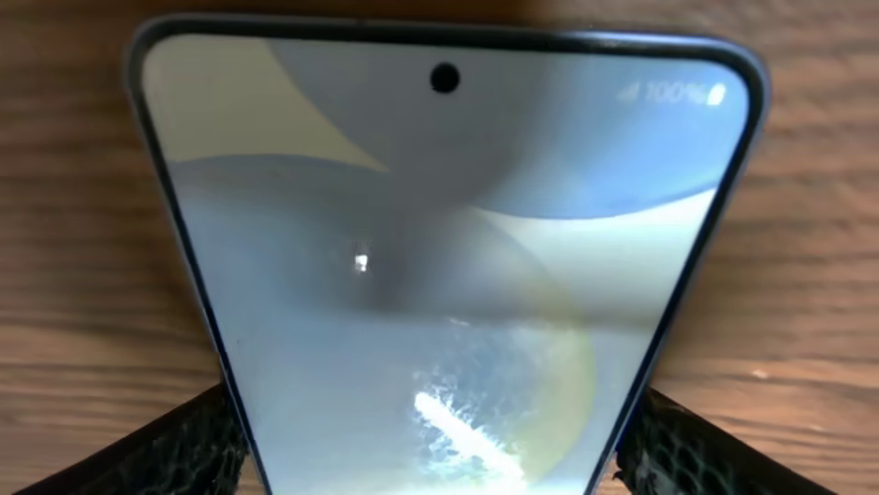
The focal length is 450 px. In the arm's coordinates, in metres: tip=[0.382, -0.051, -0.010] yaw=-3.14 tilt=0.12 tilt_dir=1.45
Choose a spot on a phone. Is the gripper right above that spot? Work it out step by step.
Phone: at (447, 187)
Where the gripper would land: (436, 406)
Offset right in the image ~ 0.002 m
Offset up in the image ~ 0.054 m
Image right, in the arm's axes = (cos(yaw), sin(yaw)) = (cos(-3.14), sin(-3.14)) = (-1.000, -0.002)
Image up, in the arm's axes = (-sin(yaw), cos(yaw)) = (0.002, -1.000)
Move = offset right * image right + offset up * image up = 0.002 * (-1.000, -0.002) + 0.054 * (0.002, -1.000) = (-0.002, -0.054) m
Goal = tip + move = (0.382, -0.051) + (-0.002, -0.054) = (0.380, -0.105) m
Length of the move = sqrt((-0.002)**2 + (-0.054)**2) = 0.054 m
Lined up (within 0.02 m)? 0.054 >= 0.02, so no
